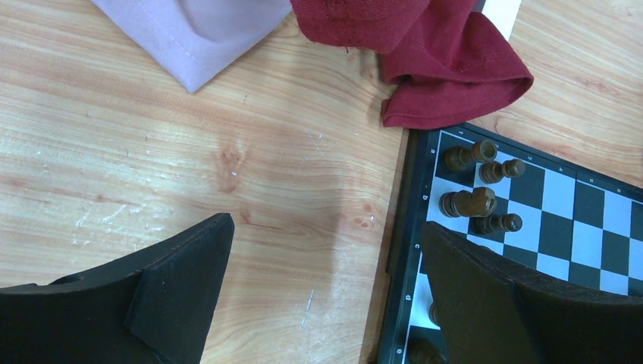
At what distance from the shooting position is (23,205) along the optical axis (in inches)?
6.32

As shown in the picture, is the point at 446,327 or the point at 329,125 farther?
the point at 329,125

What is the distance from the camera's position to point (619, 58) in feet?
1.022

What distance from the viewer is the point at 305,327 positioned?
195mm

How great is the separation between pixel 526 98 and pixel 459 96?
0.366ft

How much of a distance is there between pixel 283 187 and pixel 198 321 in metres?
0.101

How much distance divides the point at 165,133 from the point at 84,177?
46 millimetres

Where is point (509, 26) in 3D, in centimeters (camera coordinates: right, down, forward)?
(13.5, -11.8, 24.0)

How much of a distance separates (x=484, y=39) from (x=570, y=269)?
0.587 ft

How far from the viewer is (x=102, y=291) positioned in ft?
0.211

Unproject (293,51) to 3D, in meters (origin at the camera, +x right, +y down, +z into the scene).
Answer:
(-0.022, -0.087, 0.212)

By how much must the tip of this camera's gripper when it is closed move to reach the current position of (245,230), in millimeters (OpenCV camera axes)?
(-47, 8, 42)

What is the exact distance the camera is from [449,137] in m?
0.221

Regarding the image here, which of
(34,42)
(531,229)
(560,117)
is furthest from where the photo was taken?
(560,117)

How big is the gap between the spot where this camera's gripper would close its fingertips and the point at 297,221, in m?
0.055

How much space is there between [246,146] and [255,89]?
0.036 metres

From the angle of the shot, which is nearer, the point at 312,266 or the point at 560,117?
the point at 312,266

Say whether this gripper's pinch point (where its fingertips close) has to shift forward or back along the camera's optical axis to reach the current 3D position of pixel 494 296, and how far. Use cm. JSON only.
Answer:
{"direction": "back", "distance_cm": 6.8}

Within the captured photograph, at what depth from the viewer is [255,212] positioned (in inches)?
7.64

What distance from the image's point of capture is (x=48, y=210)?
163 millimetres

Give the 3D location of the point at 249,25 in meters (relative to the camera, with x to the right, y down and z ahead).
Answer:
(-0.045, -0.092, 0.187)

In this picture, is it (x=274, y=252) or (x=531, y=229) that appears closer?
(x=274, y=252)

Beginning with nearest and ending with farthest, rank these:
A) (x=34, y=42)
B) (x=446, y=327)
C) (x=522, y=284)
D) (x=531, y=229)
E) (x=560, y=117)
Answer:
(x=522, y=284), (x=446, y=327), (x=34, y=42), (x=531, y=229), (x=560, y=117)

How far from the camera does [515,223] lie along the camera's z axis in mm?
196

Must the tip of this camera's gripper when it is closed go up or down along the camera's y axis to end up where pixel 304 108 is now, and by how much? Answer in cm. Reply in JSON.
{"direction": "up", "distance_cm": 6.8}

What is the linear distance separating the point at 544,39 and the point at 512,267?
281 millimetres

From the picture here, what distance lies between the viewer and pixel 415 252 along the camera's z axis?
206 mm
